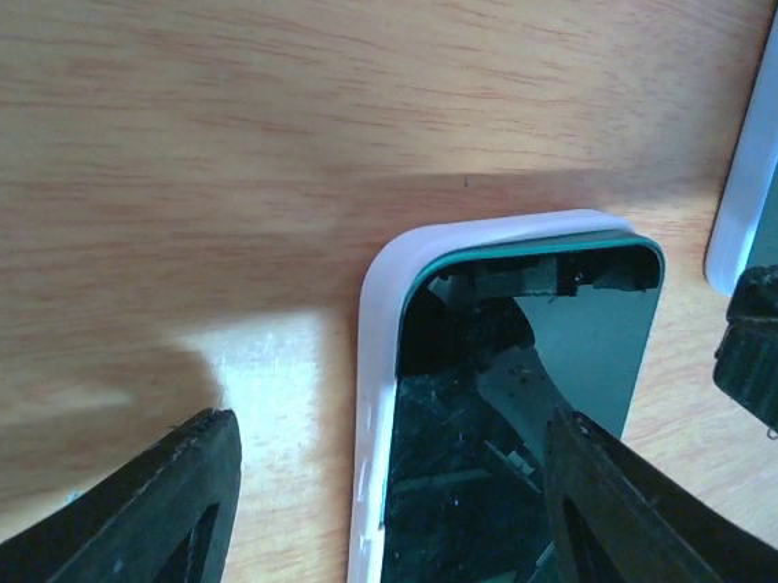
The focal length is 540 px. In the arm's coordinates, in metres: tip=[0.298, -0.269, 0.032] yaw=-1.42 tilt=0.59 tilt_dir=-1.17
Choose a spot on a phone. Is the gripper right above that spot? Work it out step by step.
Phone: pixel (490, 318)
Where the gripper would land: (364, 411)
Offset right in the image ≈ 0.028 m
Offset up in the image ≈ 0.014 m
Image right, in the arm's axes = (cos(yaw), sin(yaw)) = (cos(-1.42), sin(-1.42)) = (0.150, -0.989)
Image up, in the arm's axes = (-sin(yaw), cos(yaw)) = (0.989, 0.150)
Move = offset right * image right + offset up * image up = 0.028 * (0.150, -0.989) + 0.014 * (0.989, 0.150) = (0.018, -0.026) m
Goal = tip + move = (0.298, -0.269) + (0.018, -0.026) = (0.316, -0.295) m
Length of the move = sqrt(0.018^2 + (-0.026)^2) = 0.032 m
Lined up (within 0.02 m)? 0.032 >= 0.02, so no
